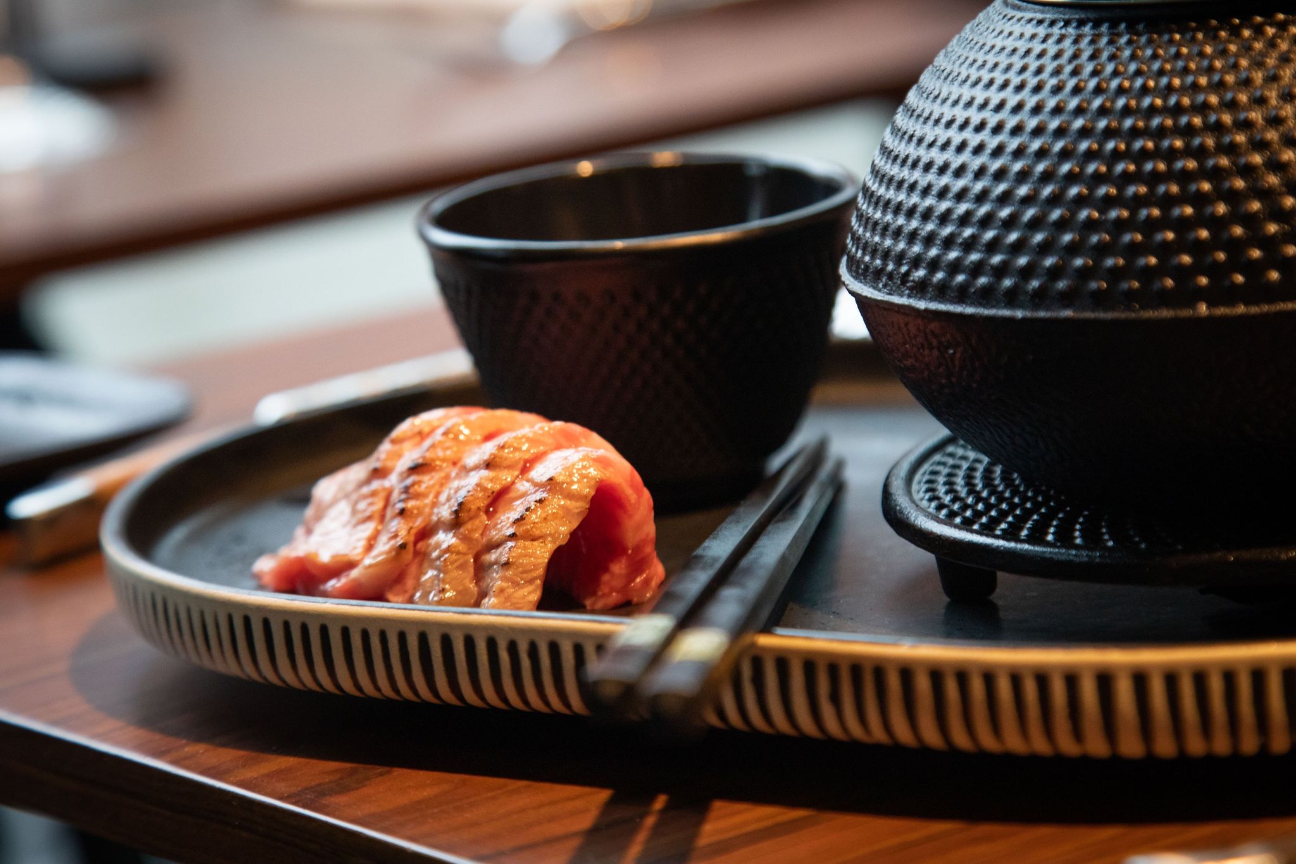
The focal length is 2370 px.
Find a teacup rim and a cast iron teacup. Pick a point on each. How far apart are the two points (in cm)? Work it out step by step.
Teacup rim: at (647, 240), depth ≈ 43.4 cm
Cast iron teacup: at (652, 300), depth ≈ 43.7 cm
Difference across the image ≈ 1.1 cm
Depth difference = 43.7 - 43.4 = 0.3 cm
Total distance = sqrt(difference across the image^2 + depth difference^2) = sqrt(1.1^2 + 0.3^2) = 1.1 cm
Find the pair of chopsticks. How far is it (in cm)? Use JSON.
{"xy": [716, 599], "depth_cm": 35.9}
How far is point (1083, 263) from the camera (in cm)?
35.6
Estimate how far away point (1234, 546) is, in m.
0.361
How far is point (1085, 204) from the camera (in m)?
0.358
